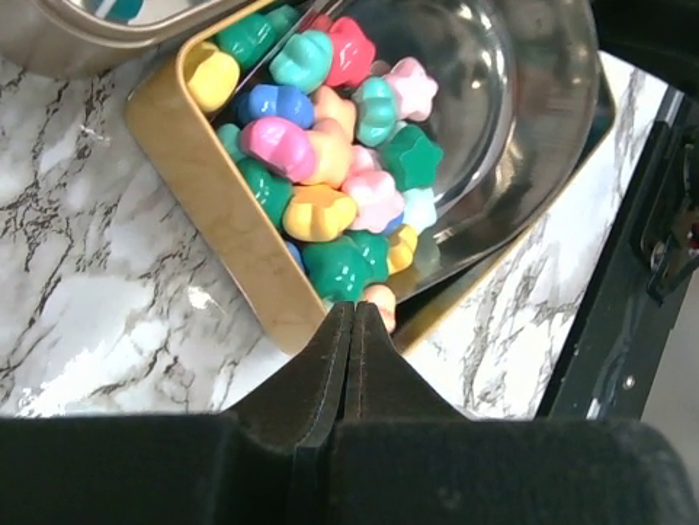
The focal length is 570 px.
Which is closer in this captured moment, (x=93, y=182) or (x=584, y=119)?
(x=93, y=182)

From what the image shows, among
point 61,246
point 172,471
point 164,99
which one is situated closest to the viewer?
point 172,471

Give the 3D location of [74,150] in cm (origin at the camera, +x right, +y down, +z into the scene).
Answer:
(-8.4, -3.4, 17.7)

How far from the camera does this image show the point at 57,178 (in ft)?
0.574

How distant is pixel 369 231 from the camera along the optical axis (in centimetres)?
19.7

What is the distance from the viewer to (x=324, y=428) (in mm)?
72

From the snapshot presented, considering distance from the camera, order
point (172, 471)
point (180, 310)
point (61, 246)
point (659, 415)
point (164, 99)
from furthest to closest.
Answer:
point (659, 415) > point (180, 310) > point (61, 246) > point (164, 99) > point (172, 471)

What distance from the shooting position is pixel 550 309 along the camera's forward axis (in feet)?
1.154

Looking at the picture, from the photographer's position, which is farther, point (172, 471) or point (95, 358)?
point (95, 358)

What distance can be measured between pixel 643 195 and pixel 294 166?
340mm

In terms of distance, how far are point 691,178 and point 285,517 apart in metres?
0.471

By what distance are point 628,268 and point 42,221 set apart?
1.260 feet

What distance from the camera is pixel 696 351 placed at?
510 millimetres

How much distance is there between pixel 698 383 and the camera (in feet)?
1.708

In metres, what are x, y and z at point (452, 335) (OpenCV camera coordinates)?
(0.054, 0.038, 0.296)

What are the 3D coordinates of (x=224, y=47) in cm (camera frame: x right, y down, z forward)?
(-3.7, -6.4, 16.8)

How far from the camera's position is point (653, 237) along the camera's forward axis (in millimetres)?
418

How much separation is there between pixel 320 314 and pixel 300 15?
0.097 metres

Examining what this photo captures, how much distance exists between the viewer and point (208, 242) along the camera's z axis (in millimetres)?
196

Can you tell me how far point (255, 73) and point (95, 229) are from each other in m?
0.070

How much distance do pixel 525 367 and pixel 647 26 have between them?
20.6 cm

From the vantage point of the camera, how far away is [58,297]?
0.588 ft

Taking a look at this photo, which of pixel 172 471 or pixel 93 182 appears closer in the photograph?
pixel 172 471
